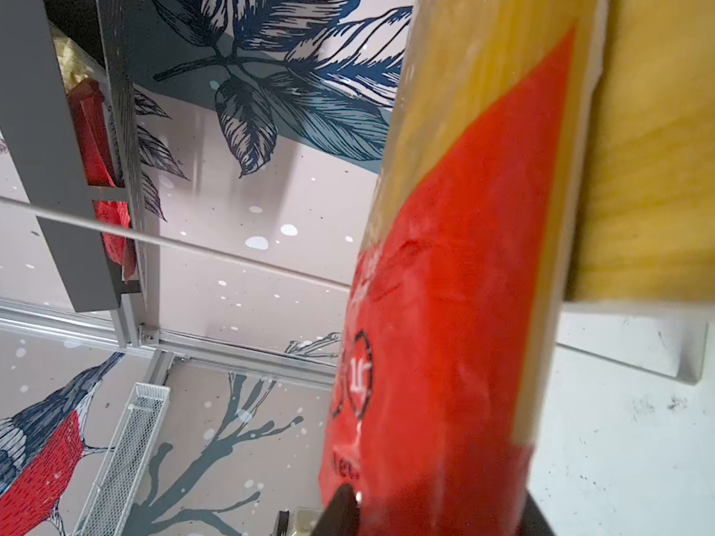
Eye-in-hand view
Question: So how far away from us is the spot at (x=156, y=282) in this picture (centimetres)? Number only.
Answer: 77.7

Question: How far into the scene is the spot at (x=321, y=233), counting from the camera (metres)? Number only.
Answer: 0.614

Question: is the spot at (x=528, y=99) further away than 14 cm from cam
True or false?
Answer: False

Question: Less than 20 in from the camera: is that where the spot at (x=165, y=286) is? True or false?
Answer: False

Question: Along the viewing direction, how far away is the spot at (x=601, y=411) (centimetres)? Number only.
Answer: 25.1

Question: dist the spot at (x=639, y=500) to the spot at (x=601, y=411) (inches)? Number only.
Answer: 2.0

